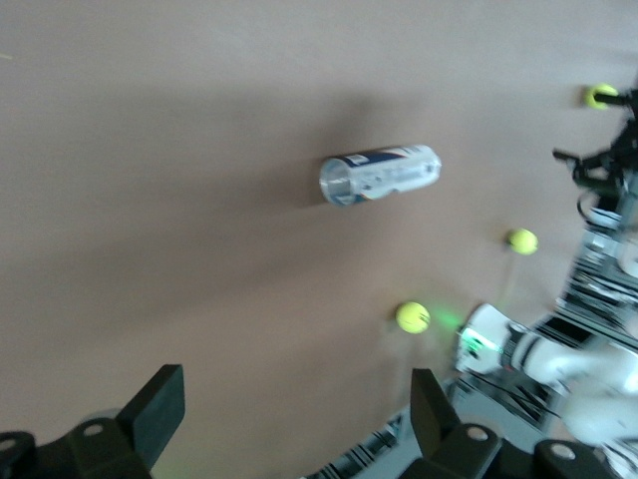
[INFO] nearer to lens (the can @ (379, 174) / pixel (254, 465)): the can @ (379, 174)
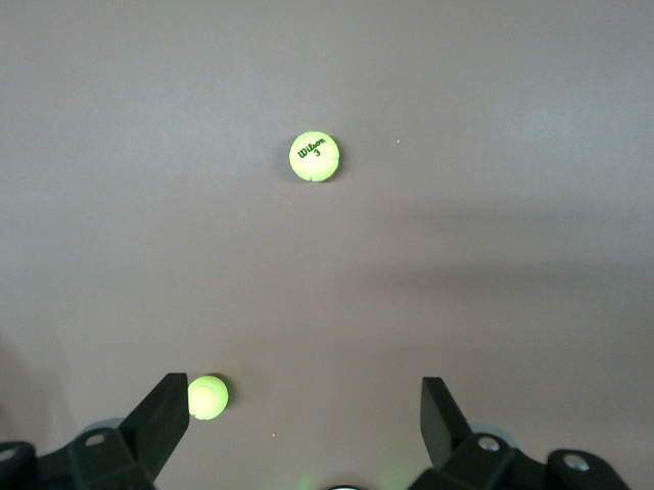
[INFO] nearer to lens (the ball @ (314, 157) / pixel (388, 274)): the ball @ (314, 157)
